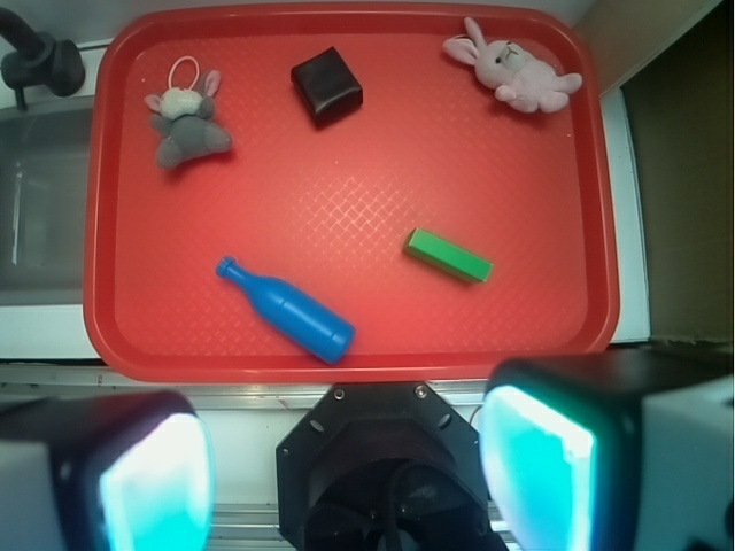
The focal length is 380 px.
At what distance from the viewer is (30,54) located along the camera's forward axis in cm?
27.5

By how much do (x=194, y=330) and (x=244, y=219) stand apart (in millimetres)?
95

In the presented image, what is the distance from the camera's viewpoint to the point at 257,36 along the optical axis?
314 millimetres

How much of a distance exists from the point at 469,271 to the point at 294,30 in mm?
247

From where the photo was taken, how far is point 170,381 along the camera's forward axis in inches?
11.13

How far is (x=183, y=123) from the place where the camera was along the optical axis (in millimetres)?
285

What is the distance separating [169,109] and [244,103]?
5.9 cm

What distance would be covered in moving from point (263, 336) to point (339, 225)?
106 millimetres

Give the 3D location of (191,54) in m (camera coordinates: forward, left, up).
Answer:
(0.312, 0.136, 0.195)

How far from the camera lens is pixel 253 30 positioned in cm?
30.8

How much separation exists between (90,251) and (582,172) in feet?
1.32

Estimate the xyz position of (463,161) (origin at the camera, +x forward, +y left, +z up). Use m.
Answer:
(0.308, -0.094, 0.098)

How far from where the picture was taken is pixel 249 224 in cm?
30.2

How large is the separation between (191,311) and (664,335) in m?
0.39

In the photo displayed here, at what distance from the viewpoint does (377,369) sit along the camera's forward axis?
0.28m

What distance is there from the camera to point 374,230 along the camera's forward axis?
303 mm

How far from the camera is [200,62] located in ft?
1.02

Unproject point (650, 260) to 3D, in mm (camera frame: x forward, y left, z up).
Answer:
(309, -260, 18)
